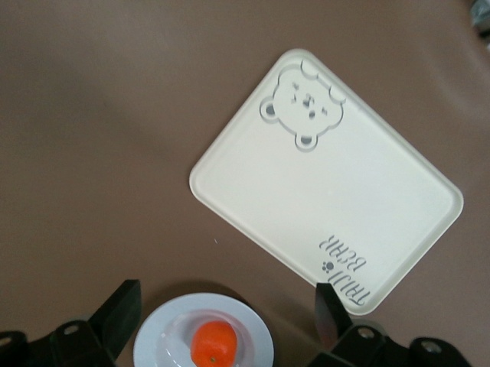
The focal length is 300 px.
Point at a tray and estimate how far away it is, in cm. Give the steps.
Location: (307, 171)
Opposite edges: (238, 111), (412, 266)
Apparent size = √((412 - 238)² + (266 - 111)²) = 233 px
True size ≈ 38.1 cm
Depth = focal length · true size / apparent size = 300 · 38.1 / 233 = 49.1 cm
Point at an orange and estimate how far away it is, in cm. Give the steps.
Location: (213, 345)
Opposite edges: (191, 343), (236, 343)
Apparent size = 236 - 191 = 45 px
True size ≈ 6.9 cm
Depth = focal length · true size / apparent size = 300 · 6.9 / 45 = 46.0 cm
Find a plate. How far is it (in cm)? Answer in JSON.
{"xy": [164, 336], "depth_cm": 46.9}
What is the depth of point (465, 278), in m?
0.503
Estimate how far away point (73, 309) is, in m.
0.469
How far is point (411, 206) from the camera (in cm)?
47.5
